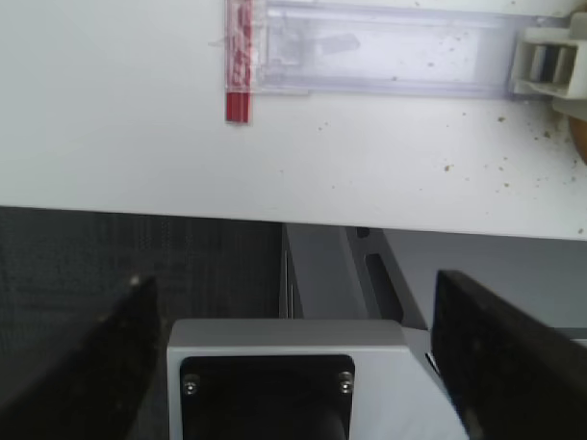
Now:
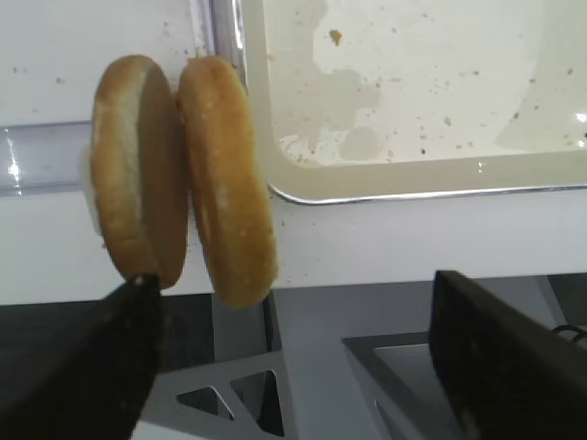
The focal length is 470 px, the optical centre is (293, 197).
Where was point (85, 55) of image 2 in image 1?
out of view
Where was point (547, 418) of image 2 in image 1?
on the gripper
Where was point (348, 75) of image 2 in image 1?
out of view
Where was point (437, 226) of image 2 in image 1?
out of view
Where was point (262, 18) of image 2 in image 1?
out of view
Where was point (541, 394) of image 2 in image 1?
on the gripper
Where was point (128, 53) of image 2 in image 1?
out of view
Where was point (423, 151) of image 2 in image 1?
out of view
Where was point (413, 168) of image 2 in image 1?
out of view
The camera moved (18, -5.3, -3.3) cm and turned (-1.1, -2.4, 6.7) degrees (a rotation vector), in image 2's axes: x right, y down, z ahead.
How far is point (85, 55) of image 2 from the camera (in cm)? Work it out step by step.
Match in image 1: out of view, so can't triangulate
Estimated depth ≈ 21.7 cm
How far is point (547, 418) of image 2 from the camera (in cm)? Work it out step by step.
Match in image 1: it moves with the camera, so can't triangulate
Estimated depth ≈ 7.0 cm
